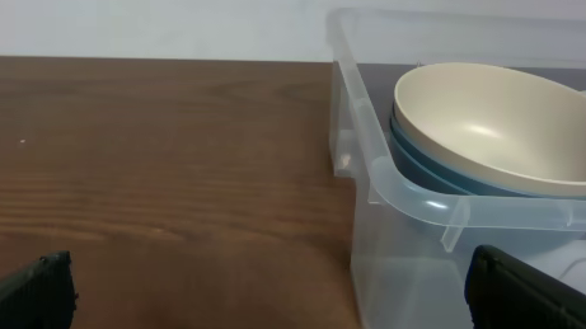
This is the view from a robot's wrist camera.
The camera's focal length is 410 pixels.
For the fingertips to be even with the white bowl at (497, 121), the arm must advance 26.2 centimetres.
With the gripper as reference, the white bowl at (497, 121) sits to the right.
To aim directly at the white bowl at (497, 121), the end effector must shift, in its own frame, down.
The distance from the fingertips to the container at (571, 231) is 16.2 centimetres.
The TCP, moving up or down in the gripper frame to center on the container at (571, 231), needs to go 5.0 centimetres down.
